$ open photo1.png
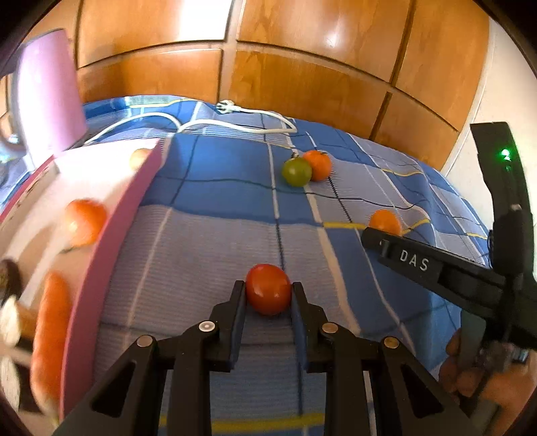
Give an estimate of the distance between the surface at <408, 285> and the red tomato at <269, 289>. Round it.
0.14 meters

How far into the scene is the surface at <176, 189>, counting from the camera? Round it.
0.19 meters

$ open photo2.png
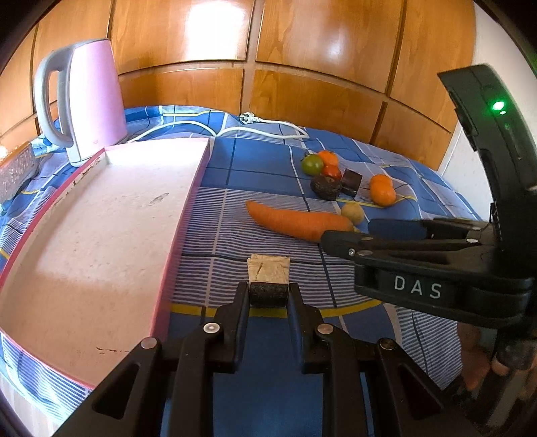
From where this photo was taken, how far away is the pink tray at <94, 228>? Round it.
0.15 meters

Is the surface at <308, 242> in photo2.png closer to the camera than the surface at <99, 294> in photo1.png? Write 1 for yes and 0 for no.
0

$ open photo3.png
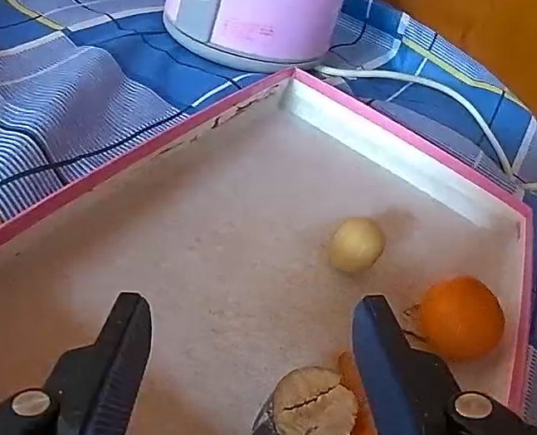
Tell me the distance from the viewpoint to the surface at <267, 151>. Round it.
0.30 meters

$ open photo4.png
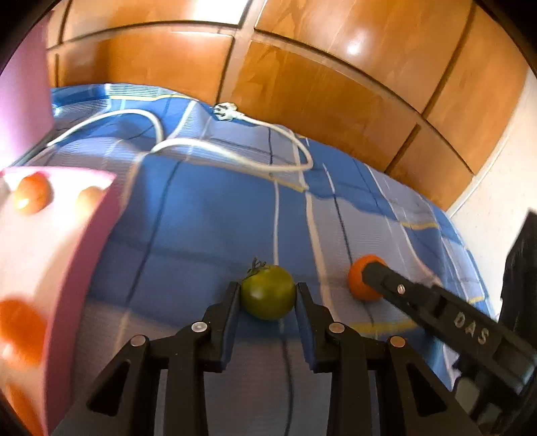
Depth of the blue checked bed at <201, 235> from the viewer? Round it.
0.15 meters

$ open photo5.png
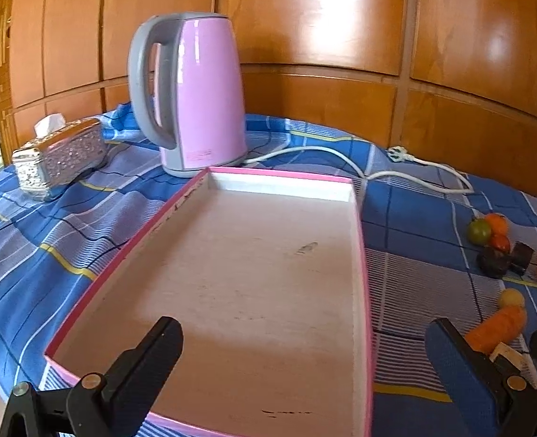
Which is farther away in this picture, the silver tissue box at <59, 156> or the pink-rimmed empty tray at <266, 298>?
the silver tissue box

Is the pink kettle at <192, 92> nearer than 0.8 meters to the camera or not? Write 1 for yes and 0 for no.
1

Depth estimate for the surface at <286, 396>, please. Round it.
0.14 meters

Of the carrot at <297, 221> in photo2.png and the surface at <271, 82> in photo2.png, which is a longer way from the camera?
the surface at <271, 82> in photo2.png

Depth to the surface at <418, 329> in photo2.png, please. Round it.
0.13 meters

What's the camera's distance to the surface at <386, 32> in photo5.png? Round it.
0.43 meters

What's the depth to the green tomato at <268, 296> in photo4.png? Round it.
0.11 meters

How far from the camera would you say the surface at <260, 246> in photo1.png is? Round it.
0.16 meters

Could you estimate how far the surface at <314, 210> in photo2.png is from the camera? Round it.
0.23 meters

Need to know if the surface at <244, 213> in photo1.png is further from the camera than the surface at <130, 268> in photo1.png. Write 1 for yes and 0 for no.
1

